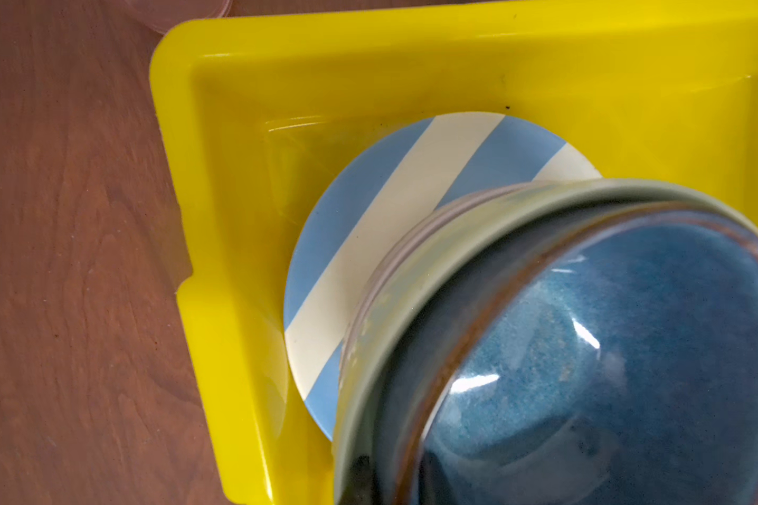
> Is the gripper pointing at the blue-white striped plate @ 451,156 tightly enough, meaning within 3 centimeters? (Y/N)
N
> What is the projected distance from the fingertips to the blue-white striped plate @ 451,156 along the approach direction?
About 0.126 meters
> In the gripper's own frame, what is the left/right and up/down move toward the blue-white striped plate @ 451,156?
0.029 meters right, then 0.053 meters up
